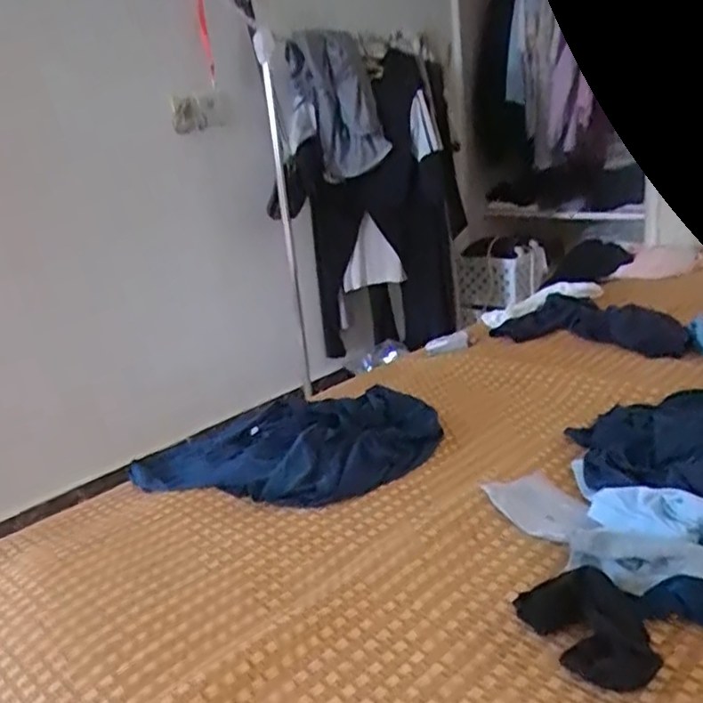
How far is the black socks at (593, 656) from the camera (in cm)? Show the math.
Edge pixels: (547, 580), (643, 687)
True span ≈ 11.3 cm
Span in the image = √((643 − 547)² + (687 − 580)²) = 144 px
Focal length ≈ 650 px
Distance = focal length × true span ÷ span in the image = 650 × 11.3 ÷ 144 = 51.0 cm
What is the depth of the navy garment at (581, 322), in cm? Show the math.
Edge pixels: (500, 324), (694, 348)
True span ≈ 34.4 cm
Span in the image = √((694 − 500)² + (348 − 324)²) = 195 px
Distance = focal length × true span ÷ span in the image = 650 × 34.4 ÷ 195 = 114.7 cm
